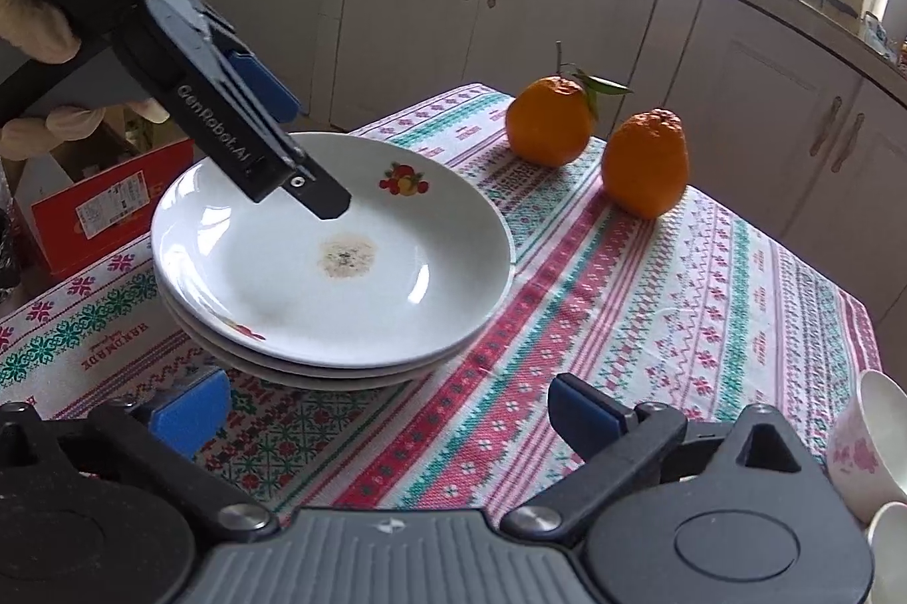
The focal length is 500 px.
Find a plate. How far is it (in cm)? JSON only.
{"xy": [340, 269], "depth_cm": 25.9}
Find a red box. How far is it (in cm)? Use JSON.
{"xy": [96, 209], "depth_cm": 68.7}
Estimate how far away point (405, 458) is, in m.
0.20
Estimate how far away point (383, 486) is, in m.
0.19
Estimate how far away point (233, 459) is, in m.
0.19
